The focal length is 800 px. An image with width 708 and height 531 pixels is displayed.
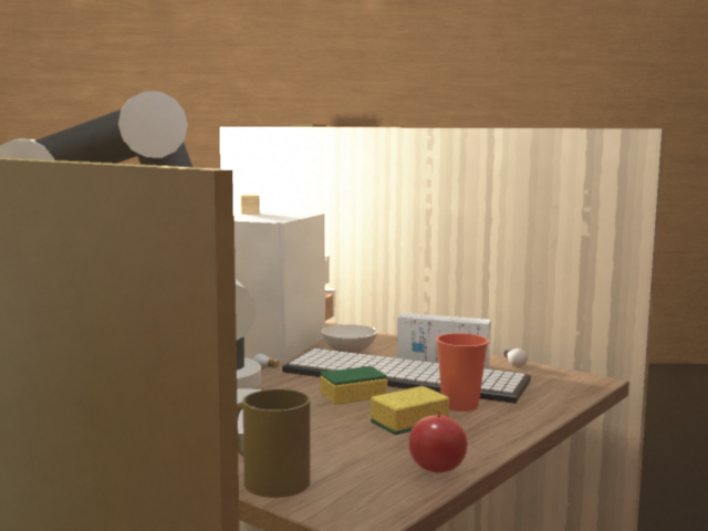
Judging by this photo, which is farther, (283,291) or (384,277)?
(384,277)

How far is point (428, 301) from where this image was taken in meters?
1.76

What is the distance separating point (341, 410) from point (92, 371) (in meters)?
0.59

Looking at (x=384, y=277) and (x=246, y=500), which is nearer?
(x=246, y=500)

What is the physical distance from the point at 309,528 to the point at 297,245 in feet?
2.45

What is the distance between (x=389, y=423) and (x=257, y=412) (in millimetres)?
287

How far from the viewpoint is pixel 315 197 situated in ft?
6.34

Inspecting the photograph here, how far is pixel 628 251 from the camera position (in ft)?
4.83

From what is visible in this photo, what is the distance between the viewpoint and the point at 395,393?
4.085ft

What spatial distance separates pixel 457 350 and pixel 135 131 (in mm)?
607

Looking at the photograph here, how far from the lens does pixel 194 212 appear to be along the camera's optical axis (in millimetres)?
633

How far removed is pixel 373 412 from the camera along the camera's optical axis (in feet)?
4.01

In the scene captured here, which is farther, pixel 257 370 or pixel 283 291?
pixel 283 291

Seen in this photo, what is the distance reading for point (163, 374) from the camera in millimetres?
684

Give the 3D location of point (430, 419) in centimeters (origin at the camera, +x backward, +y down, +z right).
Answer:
(-104.7, 20.2, 10.1)

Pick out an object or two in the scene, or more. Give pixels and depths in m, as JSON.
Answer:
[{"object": "cup", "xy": [461, 368], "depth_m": 1.264}, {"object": "sponge", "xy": [406, 408], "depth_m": 1.184}, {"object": "bowl", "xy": [349, 331], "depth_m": 1.690}, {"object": "keyboard", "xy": [407, 373], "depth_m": 1.429}]

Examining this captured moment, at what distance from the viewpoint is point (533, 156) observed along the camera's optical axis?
1566 mm

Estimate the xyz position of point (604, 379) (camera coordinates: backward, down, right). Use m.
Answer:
(-1.455, 0.208, 0.456)
